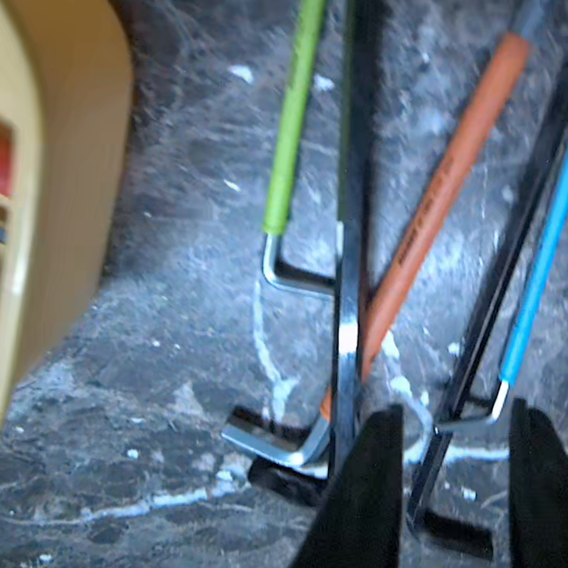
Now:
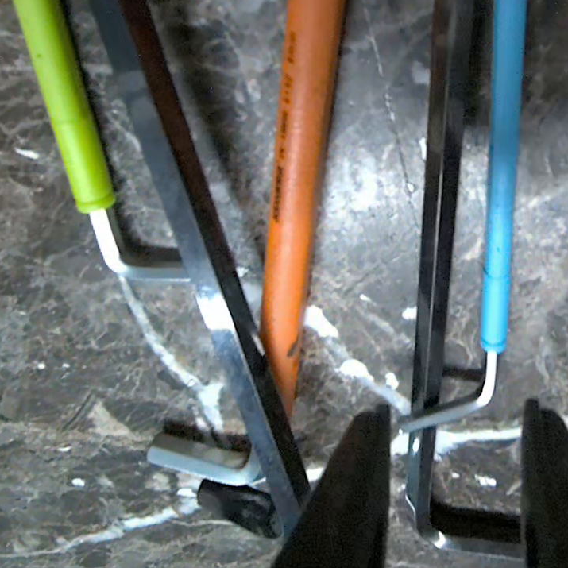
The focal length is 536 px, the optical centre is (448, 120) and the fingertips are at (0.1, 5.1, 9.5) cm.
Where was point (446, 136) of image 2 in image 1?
[518, 236]
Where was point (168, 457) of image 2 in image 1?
[237, 433]
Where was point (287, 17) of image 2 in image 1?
[446, 147]
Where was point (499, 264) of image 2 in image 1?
[525, 323]
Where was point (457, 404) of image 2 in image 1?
[471, 419]
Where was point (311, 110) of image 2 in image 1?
[445, 202]
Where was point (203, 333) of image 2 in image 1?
[300, 337]
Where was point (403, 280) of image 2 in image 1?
[456, 323]
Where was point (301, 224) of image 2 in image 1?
[414, 270]
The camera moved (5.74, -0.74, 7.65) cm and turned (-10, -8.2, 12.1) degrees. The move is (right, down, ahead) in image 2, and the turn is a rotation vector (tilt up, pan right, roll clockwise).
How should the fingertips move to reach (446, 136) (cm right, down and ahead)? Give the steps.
Match in image 1: (518, 236)
Lens distortion: small
Without the rotation = (518, 236) rotated by (10, 8.2, -12.1) degrees = (609, 118)
Parallax in x = 609 - 446 = 163 px
Pixels from centre = 609 - 448 = 161 px
Depth = (focal length × move right - pixels from centre × move ahead) / parallax = (536 × 5.74 - 161 × 7.65) / 163 = (3076.64 - 1231.65) / 163 = 1844.99 / 163 = 11.3 cm
Right of the camera = (x - centre x) × depth / focal length = (446 - 448) × 11.3 / 536 = 0.0 cm
Down from the camera = (y - centre y) × depth / focal length = (136 - 120) × 11.3 / 536 = 0.3 cm
Offset = (right, down, depth) - fingertips = (0.0, 0.3, 11.3) - (0.1, 5.1, 9.5) = (-0.1, -4.8, 1.8) cm
Between the fingers? no
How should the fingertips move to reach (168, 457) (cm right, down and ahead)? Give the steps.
Match in image 1: (237, 433)
Lens distortion: small
Without the rotation = (237, 433) rotated by (10, 8.2, -12.1) degrees = (386, 335)
Parallax in x = 386 - 168 = 218 px
Pixels from centre = 386 - 448 = -62 px
Depth = (focal length × move right - pixels from centre × move ahead) / parallax = (536 × 5.74 - (-62) × 7.65) / 218 = (3076.64 - (-474.3)) / 218 = 3550.94 / 218 = 16.3 cm
Right of the camera ≈ -8.6 cm
Down from the camera ≈ 9.6 cm
Offset = (right, down, depth) - fingertips = (-8.6, 9.6, 16.3) - (0.1, 5.1, 9.5) = (-8.7, 4.5, 6.8) cm
Between the fingers? no
